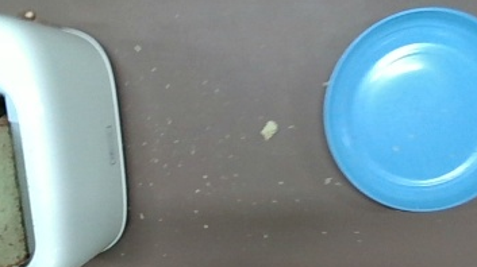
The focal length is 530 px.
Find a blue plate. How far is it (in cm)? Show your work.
Location: (427, 93)
Opposite edges: (427, 8), (427, 211)
Size in pixels = 211 - 8 = 203 px
Real size ~ 20.0 cm
Distance from the camera = focal length * real size / size in pixels = 530 * 20.0 / 203 = 52.2 cm
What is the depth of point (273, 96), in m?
0.540
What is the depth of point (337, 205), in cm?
55.9
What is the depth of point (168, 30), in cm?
53.2
